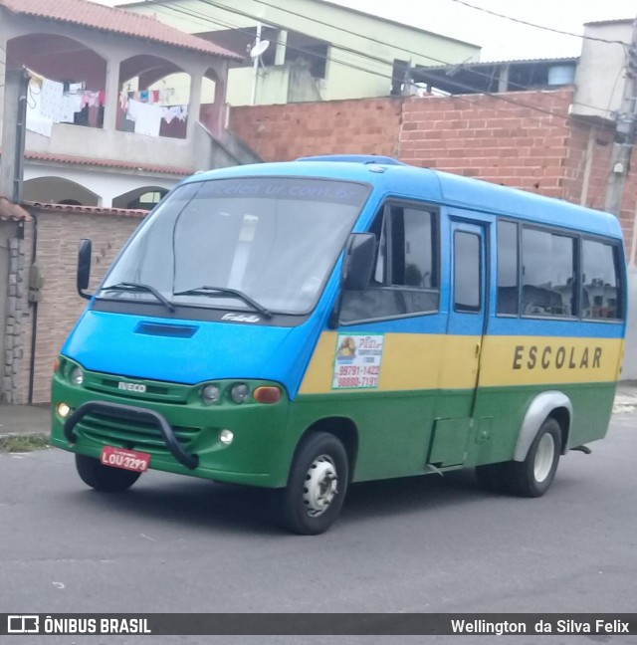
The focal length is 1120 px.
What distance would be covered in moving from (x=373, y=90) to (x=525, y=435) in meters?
29.1

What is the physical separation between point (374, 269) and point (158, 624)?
317 cm

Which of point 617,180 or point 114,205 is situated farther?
point 114,205

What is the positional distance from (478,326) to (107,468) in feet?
9.95

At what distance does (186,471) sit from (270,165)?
8.12ft

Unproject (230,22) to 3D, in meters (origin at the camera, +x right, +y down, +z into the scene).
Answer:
(-2.73, -9.29, 34.69)

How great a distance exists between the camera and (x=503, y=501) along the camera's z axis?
9672 mm

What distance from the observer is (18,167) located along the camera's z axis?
12.9 m

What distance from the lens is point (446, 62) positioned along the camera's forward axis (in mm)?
39281

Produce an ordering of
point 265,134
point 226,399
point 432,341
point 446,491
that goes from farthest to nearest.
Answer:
point 265,134 > point 446,491 > point 432,341 > point 226,399

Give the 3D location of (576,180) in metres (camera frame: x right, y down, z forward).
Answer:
(4.37, -2.40, 18.97)

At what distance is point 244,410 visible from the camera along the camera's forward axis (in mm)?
6906

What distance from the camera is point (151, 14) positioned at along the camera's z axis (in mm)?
36188

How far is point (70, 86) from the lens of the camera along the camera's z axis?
25.0m

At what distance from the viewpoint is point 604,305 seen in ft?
35.5

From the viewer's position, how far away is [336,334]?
24.1 ft

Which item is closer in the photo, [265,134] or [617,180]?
[617,180]

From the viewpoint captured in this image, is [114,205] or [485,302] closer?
[485,302]

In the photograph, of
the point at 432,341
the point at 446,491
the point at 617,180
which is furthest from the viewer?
the point at 617,180

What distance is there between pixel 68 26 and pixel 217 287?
18.0 meters

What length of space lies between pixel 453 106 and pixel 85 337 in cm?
1396

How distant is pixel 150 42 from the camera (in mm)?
25125

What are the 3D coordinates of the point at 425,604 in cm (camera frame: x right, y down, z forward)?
(58, 154, 610)
